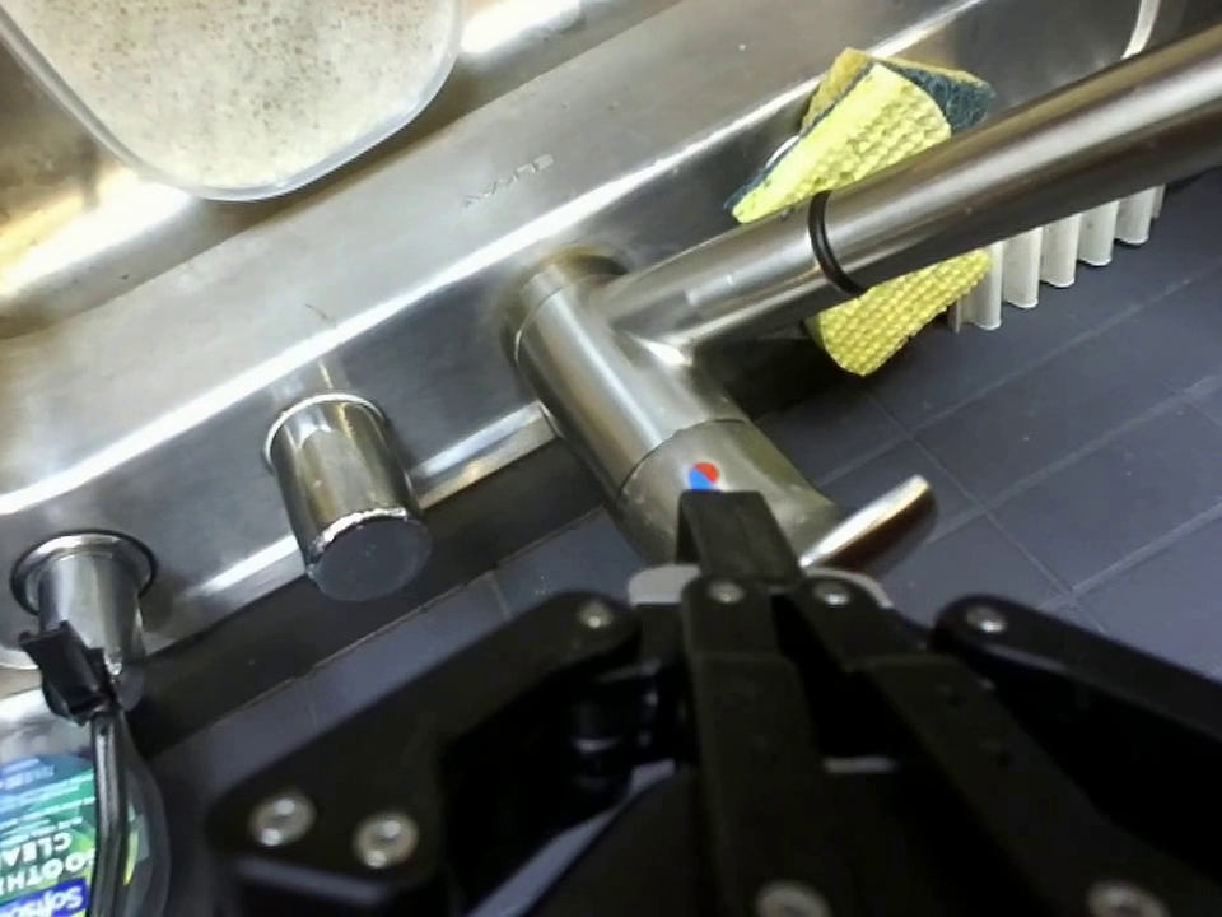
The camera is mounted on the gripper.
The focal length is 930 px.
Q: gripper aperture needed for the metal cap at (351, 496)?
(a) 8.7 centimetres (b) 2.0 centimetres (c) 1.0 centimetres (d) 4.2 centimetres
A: d
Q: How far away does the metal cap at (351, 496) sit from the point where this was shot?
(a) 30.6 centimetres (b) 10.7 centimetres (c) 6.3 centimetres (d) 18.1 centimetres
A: a
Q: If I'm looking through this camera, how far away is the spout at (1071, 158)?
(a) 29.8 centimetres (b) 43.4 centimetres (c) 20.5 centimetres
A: c
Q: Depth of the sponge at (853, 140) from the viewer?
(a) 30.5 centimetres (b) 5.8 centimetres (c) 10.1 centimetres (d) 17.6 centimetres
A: a
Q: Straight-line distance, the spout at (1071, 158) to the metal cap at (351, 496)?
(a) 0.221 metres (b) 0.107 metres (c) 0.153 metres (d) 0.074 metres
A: a
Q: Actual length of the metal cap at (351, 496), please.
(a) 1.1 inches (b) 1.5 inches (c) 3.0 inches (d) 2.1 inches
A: c
